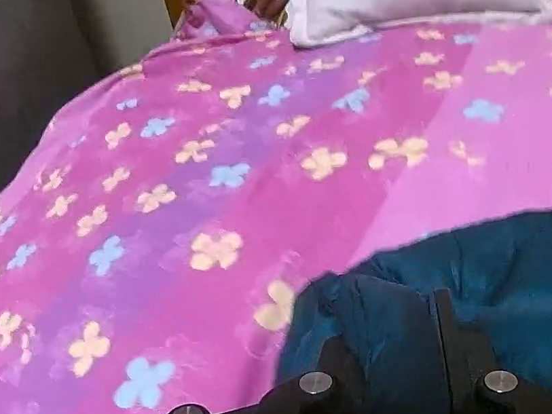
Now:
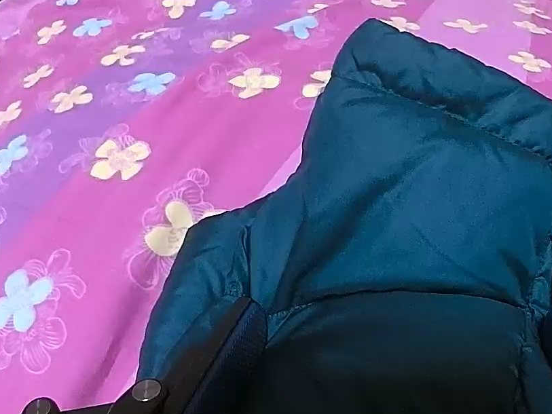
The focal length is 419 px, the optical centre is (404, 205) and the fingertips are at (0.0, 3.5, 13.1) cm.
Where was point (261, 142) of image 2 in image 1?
[341, 217]
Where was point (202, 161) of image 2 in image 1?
[293, 244]
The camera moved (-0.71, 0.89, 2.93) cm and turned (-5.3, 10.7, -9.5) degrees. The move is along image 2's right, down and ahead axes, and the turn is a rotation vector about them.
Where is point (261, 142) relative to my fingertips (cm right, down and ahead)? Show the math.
Same point in image 1: (341, 217)
Lens distortion: too large to triangulate
Estimated depth ≈ 23.0 cm
Right of the camera ≈ -8.3 cm
Down from the camera ≈ -3.7 cm
Offset = (right, down, depth) − fingertips = (-8.3, -3.7, 23.0) − (0.0, 3.5, 13.1) = (-8.3, -7.2, 9.9) cm
Between the fingers? no
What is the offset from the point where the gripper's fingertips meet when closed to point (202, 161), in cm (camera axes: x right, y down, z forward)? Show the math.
Same point in image 1: (293, 244)
Lens distortion: too large to triangulate
Estimated depth ≈ 21.1 cm
Right of the camera ≈ -11.1 cm
Down from the camera ≈ -2.4 cm
Offset = (right, down, depth) − fingertips = (-11.1, -2.4, 21.1) − (0.0, 3.5, 13.1) = (-11.1, -5.9, 8.0) cm
Between the fingers? no
